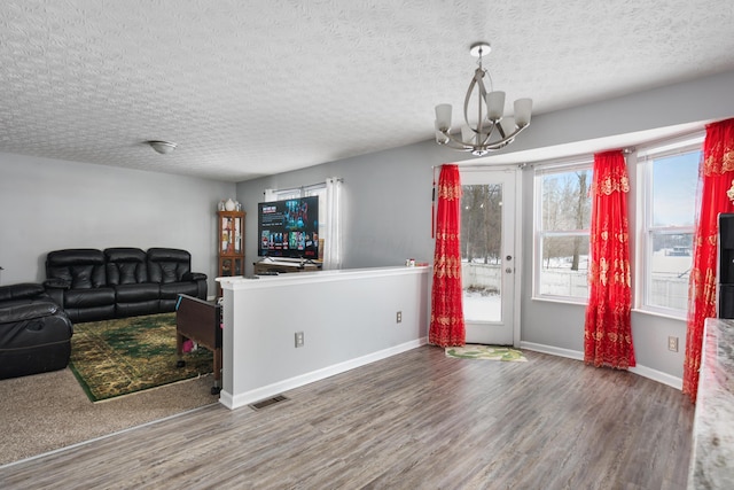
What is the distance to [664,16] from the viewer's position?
6.73 feet

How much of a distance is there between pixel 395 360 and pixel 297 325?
3.85 feet

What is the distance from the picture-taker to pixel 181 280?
21.5ft

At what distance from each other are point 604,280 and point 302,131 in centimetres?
338

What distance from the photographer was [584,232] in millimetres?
3949

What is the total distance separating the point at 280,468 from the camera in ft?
6.63

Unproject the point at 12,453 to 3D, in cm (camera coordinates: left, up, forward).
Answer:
(193, -114, 211)

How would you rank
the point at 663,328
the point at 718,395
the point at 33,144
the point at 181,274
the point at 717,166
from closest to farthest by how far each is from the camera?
the point at 718,395, the point at 717,166, the point at 663,328, the point at 33,144, the point at 181,274

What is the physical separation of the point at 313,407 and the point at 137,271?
502 cm

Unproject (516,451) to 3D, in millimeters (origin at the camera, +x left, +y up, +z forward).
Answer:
(-851, -1174, 2203)

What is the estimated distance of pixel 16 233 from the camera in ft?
18.3

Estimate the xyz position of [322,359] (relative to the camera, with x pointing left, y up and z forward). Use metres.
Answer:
(0.38, -0.99, 3.34)

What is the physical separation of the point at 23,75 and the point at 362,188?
3.51m

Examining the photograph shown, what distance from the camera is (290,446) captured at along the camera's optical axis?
223cm

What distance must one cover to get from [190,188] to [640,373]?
7198mm

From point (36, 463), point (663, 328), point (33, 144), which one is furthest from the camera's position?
point (33, 144)

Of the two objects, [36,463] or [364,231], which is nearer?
[36,463]

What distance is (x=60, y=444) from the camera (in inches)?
87.1

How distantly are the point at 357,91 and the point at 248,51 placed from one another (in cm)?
94

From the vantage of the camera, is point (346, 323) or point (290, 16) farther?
point (346, 323)

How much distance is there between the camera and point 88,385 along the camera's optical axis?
3.07 metres

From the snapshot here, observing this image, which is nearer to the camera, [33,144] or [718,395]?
[718,395]

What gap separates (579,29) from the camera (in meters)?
2.18
